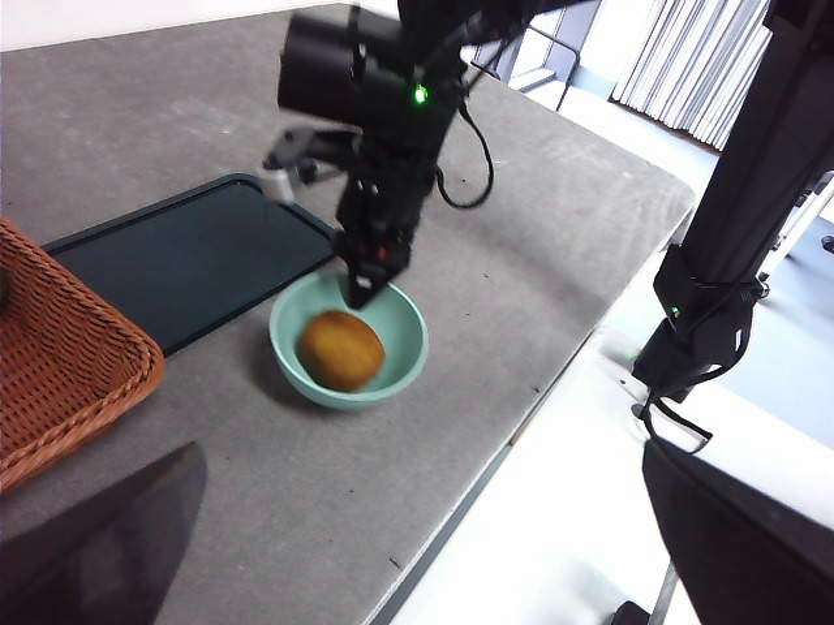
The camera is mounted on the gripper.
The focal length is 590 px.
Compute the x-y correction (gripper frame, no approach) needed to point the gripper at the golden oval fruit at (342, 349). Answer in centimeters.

6.8 cm left, 12.0 cm down

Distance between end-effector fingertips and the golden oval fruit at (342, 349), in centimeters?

35.2 cm

